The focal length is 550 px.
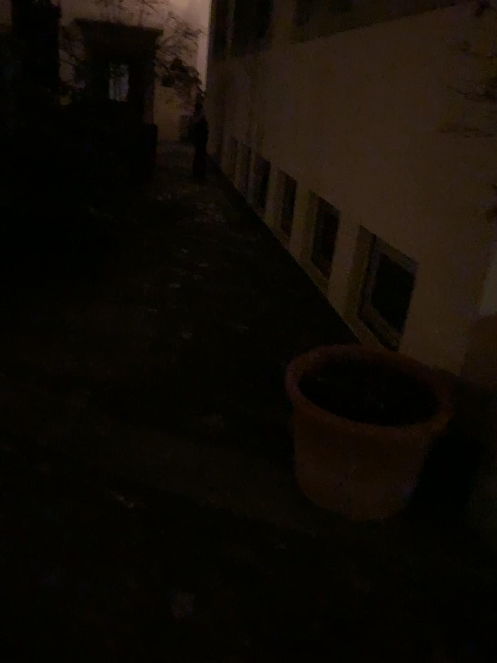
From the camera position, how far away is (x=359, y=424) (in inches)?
68.9

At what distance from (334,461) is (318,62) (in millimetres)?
3347

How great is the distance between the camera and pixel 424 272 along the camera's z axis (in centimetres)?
240

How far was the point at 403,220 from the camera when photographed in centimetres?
263

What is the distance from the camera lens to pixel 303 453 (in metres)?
1.95

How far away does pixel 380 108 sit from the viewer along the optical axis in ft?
9.50

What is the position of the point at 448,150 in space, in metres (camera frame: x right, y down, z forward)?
(0.81, -0.71, 2.23)

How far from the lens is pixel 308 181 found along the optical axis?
160 inches

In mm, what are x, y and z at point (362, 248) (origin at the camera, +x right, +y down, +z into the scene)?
(701, -461, 3352)

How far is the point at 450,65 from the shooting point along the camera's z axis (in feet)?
7.23

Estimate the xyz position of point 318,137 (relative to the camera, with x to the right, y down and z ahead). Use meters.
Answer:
(0.51, -1.34, 3.94)

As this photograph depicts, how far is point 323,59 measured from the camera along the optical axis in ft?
13.2

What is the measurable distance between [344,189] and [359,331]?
0.88 meters

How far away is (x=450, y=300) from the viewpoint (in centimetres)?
216
